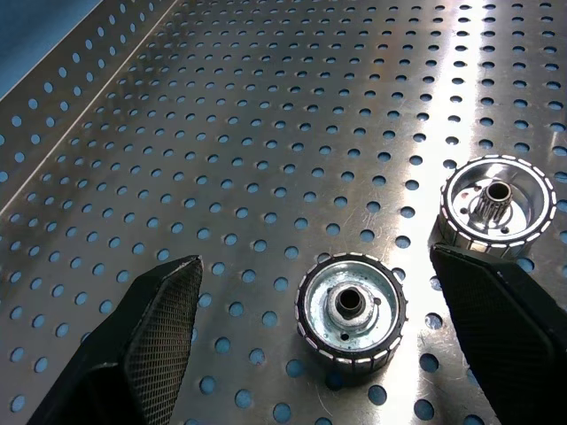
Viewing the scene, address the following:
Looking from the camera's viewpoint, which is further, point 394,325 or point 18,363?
point 18,363

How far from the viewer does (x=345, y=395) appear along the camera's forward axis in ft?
0.50

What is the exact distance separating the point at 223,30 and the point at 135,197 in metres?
0.19

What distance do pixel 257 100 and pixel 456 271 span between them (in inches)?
8.39

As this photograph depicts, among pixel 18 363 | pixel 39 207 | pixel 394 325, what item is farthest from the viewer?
pixel 39 207

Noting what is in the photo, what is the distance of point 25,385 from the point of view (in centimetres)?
18.4

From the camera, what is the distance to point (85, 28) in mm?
309

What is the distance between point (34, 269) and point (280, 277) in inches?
6.51

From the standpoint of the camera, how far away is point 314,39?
291mm

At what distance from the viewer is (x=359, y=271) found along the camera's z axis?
14.6 cm

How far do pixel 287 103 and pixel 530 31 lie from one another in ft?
0.59

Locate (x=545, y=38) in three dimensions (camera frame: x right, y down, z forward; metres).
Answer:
(0.182, -0.124, 0.238)

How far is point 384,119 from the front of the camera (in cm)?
23.0

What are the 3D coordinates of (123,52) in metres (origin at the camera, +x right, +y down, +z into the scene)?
(-0.157, -0.160, 0.335)

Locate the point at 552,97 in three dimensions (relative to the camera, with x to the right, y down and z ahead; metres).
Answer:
(0.167, -0.074, 0.213)

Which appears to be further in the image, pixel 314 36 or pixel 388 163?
pixel 314 36

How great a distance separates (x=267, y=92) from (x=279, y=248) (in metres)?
0.13

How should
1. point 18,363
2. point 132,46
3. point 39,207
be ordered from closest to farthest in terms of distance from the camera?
point 18,363 → point 39,207 → point 132,46

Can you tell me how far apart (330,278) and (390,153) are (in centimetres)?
10.5

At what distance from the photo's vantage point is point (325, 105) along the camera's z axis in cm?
24.8

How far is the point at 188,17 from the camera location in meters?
0.36

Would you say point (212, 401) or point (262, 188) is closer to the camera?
point (212, 401)

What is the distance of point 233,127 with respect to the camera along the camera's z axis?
25.4 cm
